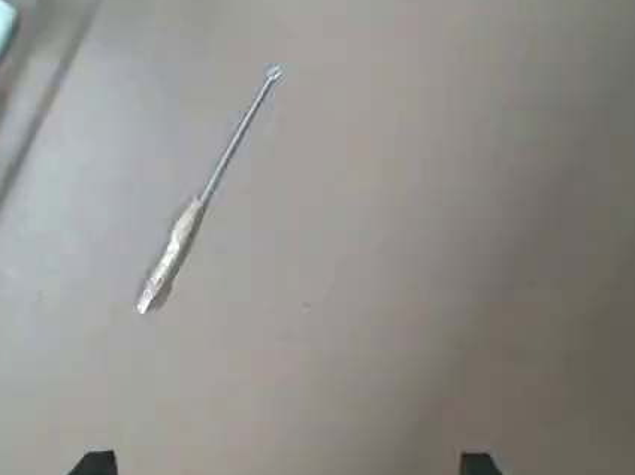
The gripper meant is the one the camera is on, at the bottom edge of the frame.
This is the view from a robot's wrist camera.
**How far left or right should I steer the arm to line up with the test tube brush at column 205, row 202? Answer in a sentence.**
That's 7.7 centimetres left.

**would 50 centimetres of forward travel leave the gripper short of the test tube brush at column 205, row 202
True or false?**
false

